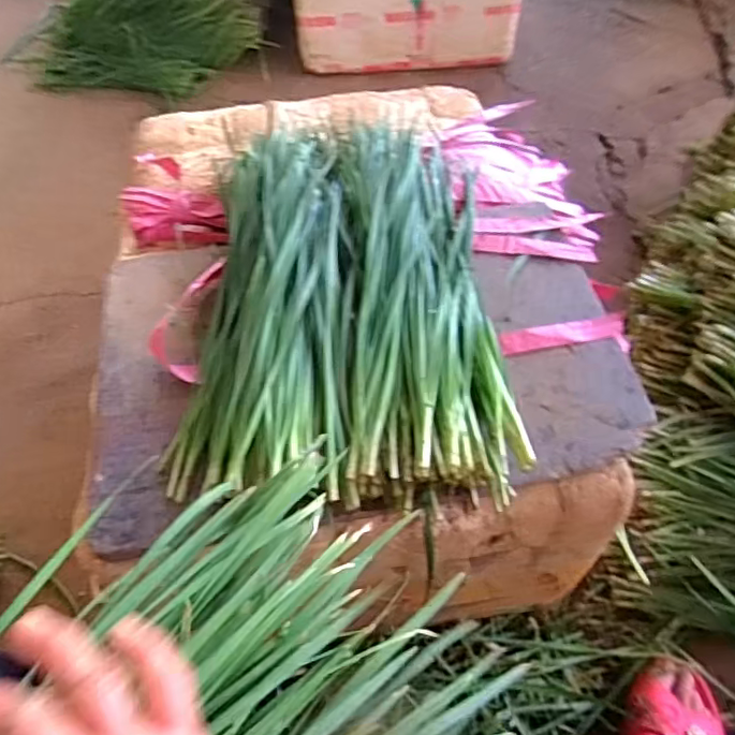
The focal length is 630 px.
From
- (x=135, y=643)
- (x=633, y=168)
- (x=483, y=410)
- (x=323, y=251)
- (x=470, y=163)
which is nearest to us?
(x=135, y=643)

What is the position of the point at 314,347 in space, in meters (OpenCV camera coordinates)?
(-0.040, -0.015, 0.474)

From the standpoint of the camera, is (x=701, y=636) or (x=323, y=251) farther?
(x=701, y=636)

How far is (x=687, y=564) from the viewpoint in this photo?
645 millimetres

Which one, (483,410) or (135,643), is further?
(483,410)

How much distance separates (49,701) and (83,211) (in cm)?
99.0

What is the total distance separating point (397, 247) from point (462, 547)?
0.251 meters

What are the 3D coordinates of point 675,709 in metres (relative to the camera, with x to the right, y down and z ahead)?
(0.292, 0.325, 0.594)

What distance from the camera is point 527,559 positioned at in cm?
55.0

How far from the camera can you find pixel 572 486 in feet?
1.573

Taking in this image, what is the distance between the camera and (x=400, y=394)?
44.8 cm

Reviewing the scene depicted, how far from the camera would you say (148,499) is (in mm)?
457

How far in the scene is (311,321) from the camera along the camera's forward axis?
0.484 m

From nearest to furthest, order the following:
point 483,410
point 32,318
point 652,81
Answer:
point 483,410 → point 32,318 → point 652,81

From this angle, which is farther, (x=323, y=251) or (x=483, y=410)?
(x=323, y=251)

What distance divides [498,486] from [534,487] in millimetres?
47

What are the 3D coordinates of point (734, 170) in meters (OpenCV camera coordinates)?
(0.481, -0.259, 0.816)

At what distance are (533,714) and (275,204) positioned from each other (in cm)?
55.8

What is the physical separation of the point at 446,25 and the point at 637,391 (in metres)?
0.982

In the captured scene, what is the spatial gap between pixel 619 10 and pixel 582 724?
4.601ft

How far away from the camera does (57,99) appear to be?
126.0 cm

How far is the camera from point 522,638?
2.184 ft

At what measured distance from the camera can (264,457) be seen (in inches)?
16.62
